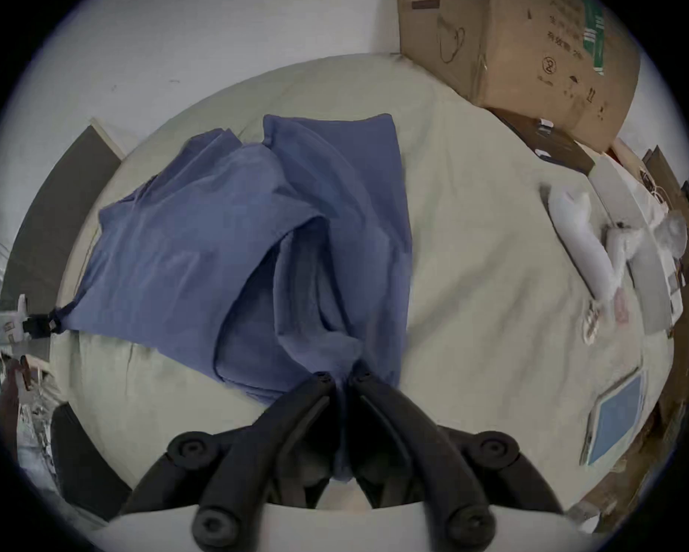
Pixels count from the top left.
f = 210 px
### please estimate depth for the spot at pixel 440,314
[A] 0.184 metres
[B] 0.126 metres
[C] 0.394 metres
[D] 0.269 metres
B

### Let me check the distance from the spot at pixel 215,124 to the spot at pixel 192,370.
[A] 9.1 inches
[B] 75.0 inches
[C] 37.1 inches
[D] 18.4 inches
D

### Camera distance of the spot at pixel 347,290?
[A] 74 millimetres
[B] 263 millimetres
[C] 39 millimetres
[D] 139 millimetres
D

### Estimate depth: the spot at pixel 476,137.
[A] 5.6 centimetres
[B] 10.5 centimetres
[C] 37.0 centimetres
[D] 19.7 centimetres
D

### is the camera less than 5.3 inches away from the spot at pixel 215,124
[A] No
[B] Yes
A

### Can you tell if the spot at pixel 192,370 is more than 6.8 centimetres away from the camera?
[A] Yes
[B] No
A

